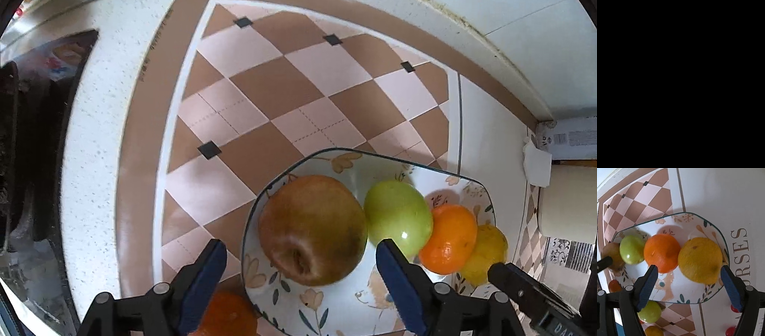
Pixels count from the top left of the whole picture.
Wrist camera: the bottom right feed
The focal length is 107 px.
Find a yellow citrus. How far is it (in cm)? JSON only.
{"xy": [700, 260], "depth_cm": 12.0}
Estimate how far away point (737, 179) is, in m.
0.163
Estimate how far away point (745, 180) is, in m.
0.158
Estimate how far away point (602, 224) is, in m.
0.275
